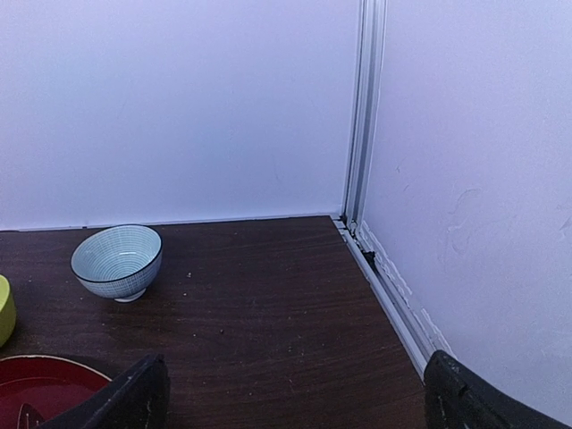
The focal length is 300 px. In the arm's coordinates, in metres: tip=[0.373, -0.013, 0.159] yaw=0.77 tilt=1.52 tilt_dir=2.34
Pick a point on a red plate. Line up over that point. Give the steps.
Red plate: pixel (52, 383)
Where the gripper would land: below the image
Offset right in the image ≈ -0.221 m
Offset up in the image ≈ 0.039 m
Image right, in the arm's axes = (cos(yaw), sin(yaw)) = (cos(0.77), sin(0.77)) = (0.718, 0.696)
Image up, in the arm's axes = (-sin(yaw), cos(yaw)) = (-0.696, 0.718)
Move = offset right * image right + offset up * image up = -0.221 * (0.718, 0.696) + 0.039 * (-0.696, 0.718) = (-0.186, -0.126) m
Goal = tip + move = (0.373, -0.013) + (-0.186, -0.126) = (0.187, -0.139) m
Length of the move = sqrt((-0.186)^2 + (-0.126)^2) = 0.225 m
Lined up before the move (within 0.02 m)? 0.225 >= 0.02, so no
